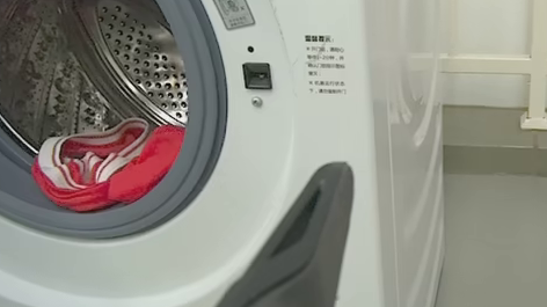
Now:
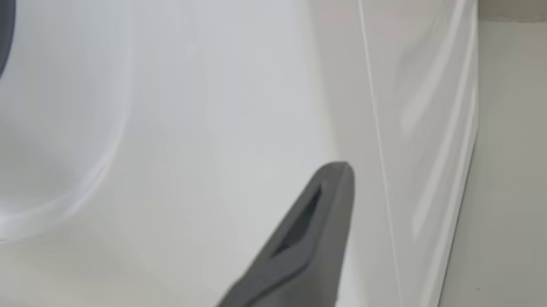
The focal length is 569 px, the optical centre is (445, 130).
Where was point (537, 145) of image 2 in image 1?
[490, 268]
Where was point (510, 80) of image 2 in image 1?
[469, 220]
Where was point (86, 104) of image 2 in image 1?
[239, 220]
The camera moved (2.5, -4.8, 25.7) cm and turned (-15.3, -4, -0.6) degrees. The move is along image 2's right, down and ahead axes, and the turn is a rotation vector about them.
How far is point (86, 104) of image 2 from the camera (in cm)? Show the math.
Match in image 1: (239, 220)
Lens distortion: small
With the camera's turn undone = (239, 220) rotated by (15.3, 4, 0.6) degrees = (284, 65)
Shift in x = 284 − 86 = 198 px
Pixels from centre = 284 − 445 = -161 px
Depth = (focal length × move right − pixels from centre × move ahead) / shift = (569 × 2.5 − (-161) × 25.7) / 198 = (1422.5 − (-4137.7)) / 198 = 5560.2 / 198 = 28.1 cm
